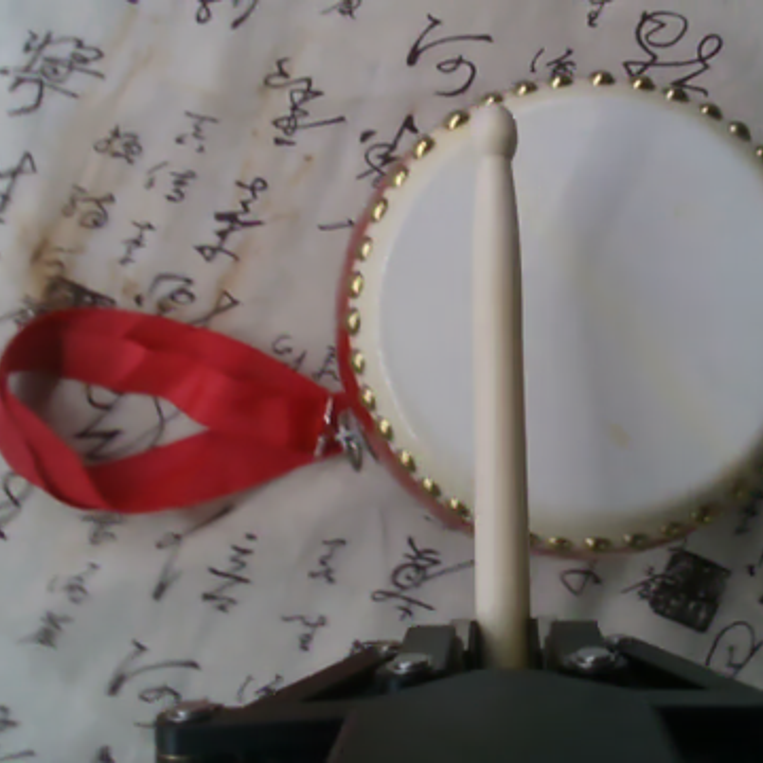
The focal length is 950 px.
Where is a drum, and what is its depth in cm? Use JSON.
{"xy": [675, 289], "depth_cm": 31.8}
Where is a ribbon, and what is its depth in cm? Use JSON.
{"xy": [128, 350], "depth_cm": 41.6}
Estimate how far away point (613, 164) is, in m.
0.319
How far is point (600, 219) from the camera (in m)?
0.318
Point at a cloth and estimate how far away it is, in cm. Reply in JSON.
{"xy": [111, 151], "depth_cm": 42.8}
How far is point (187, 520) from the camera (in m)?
0.421
